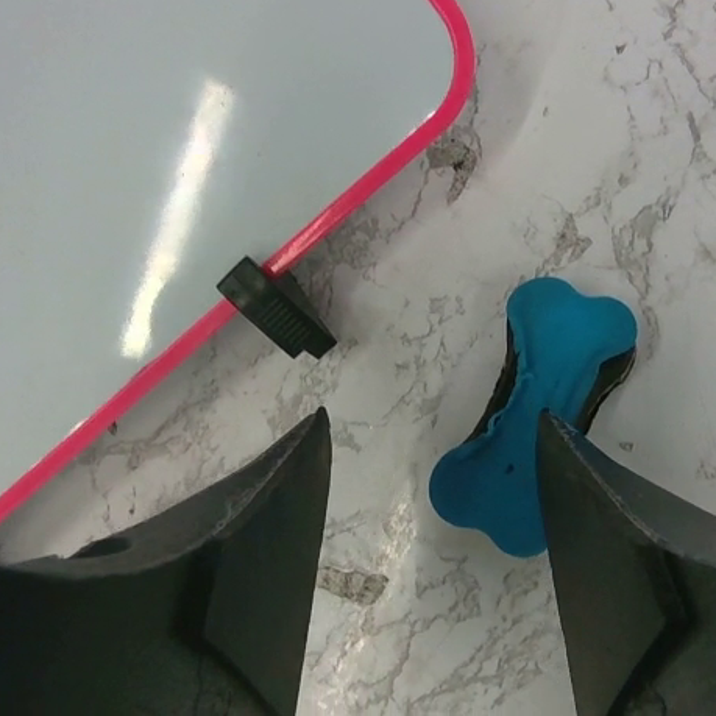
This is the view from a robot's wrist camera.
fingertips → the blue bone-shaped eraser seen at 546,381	3.5cm
